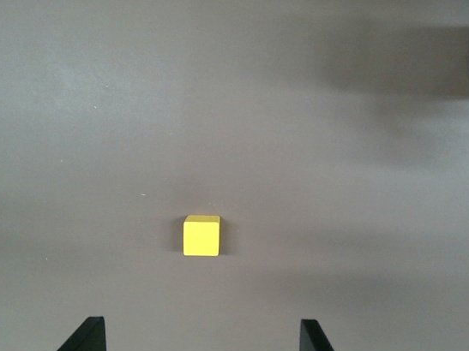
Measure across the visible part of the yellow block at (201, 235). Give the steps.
Real size ≈ 4.9 cm
Edge pixels: (183, 235), (219, 235)
Apparent size = 219 - 183 = 36 px
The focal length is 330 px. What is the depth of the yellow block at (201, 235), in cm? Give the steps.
Distance = focal length × real size / apparent size = 330 × 4.9 / 36 = 44.9 cm
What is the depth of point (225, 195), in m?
0.503
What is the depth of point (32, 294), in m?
0.534
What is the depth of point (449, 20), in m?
0.458
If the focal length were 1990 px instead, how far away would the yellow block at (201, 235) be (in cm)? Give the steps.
Distance = focal length × real size / apparent size = 1990 × 4.9 / 36 = 270.9 cm
